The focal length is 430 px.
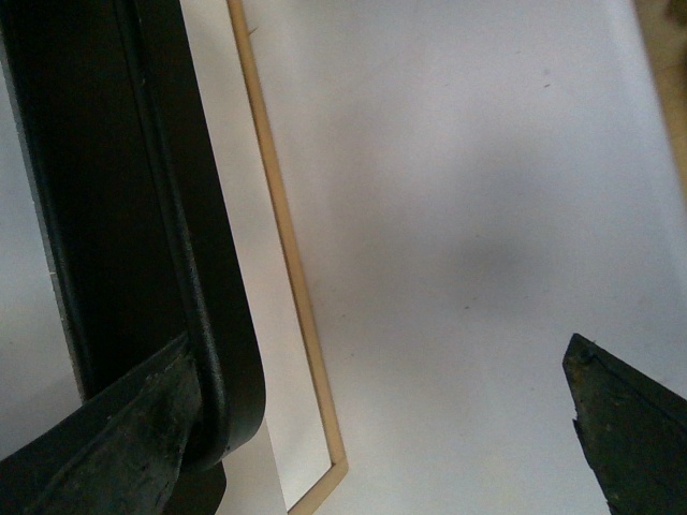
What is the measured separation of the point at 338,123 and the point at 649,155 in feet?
0.506

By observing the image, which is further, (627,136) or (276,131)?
(276,131)

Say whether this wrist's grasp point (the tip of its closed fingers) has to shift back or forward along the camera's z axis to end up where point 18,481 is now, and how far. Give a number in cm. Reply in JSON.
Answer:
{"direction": "back", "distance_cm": 4.3}

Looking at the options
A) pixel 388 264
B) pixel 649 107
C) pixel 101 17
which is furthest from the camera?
pixel 388 264

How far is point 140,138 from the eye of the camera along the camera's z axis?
0.308ft

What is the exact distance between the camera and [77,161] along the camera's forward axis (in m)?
0.092

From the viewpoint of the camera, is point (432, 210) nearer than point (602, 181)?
No

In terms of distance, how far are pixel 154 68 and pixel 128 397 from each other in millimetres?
64

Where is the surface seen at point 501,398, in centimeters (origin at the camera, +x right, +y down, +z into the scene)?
(8.3, 7.1, 22.3)

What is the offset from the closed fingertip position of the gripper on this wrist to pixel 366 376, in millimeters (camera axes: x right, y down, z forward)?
(4, 51, 161)

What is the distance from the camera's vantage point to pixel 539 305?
208 millimetres

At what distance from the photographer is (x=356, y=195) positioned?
0.822ft

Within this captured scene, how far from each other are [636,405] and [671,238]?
0.137m

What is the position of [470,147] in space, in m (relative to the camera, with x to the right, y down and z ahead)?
(0.064, -0.058, 0.215)

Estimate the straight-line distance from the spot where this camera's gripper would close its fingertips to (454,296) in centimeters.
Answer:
13.7

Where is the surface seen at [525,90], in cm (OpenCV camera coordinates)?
(8.5, -8.1, 19.9)

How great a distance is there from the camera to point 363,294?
25.6cm

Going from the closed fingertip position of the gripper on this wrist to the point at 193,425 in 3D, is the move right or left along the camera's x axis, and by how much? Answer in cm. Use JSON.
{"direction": "left", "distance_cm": 4.2}

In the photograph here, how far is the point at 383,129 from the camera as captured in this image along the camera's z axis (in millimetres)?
237

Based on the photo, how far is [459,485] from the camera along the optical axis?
240 mm

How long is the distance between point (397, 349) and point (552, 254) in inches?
3.88

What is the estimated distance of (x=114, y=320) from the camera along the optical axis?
94mm

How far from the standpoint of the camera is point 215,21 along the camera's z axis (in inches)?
10.11

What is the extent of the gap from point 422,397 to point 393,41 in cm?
19.7

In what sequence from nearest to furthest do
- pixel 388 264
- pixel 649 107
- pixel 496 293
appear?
pixel 649 107, pixel 496 293, pixel 388 264

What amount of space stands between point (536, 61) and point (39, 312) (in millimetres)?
213
